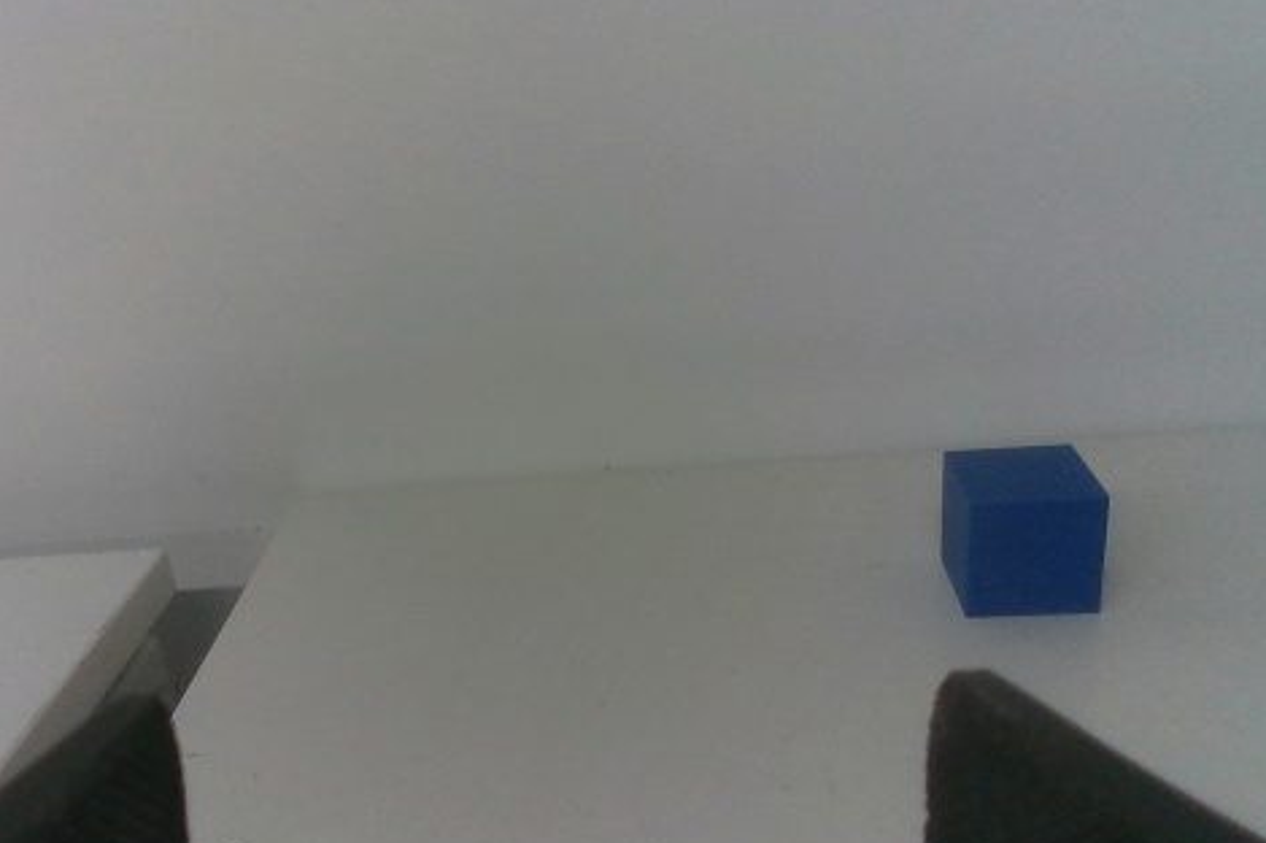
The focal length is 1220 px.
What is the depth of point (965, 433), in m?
0.625
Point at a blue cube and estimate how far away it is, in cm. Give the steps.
Pixel: (1021, 495)
Opposite edges: (1025, 449), (1025, 614)
Apparent size = 614 - 449 = 165 px
Physical size ~ 6.9 cm
Distance = focal length * physical size / apparent size = 1220 * 6.9 / 165 = 51.0 cm
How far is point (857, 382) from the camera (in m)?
0.619
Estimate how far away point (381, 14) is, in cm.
56.6
